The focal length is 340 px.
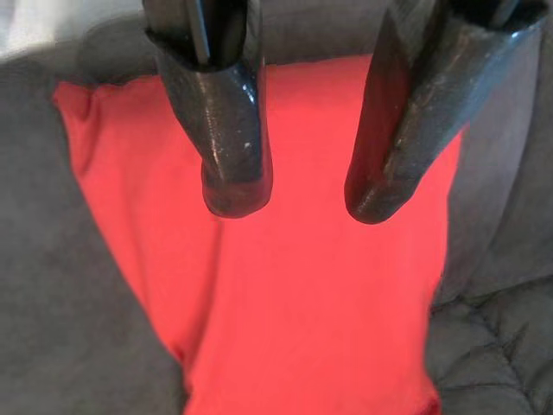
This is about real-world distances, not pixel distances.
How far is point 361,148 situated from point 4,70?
29.3cm

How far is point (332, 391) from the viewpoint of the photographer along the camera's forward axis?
430 millimetres

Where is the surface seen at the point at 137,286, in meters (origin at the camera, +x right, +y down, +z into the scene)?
(-0.132, 0.071, 0.316)

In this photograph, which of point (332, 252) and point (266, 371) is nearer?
point (332, 252)

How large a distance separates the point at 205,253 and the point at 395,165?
0.762ft

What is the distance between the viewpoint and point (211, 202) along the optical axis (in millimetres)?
90

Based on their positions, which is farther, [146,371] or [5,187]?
[146,371]

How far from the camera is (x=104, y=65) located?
313 mm

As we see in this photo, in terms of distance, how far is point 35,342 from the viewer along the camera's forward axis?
0.971 feet

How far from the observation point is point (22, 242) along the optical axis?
25.0 centimetres

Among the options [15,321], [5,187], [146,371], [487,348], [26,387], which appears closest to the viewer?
[5,187]

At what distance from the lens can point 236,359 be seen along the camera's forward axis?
36.0cm

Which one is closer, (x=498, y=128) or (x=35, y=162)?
(x=35, y=162)

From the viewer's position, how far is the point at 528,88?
1.357 feet

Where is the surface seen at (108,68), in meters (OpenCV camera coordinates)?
(-0.159, -0.133, 0.312)

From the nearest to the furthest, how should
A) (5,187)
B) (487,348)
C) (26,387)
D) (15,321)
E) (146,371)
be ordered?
(5,187)
(15,321)
(26,387)
(146,371)
(487,348)

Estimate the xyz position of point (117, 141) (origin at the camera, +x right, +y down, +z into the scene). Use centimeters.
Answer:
(-11.6, -5.0, 24.2)

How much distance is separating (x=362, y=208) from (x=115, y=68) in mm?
308

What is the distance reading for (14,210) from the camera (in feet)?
0.784

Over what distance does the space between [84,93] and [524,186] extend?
1.852 feet

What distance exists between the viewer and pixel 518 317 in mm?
656

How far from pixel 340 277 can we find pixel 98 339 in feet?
0.801

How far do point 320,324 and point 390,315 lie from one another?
88 millimetres
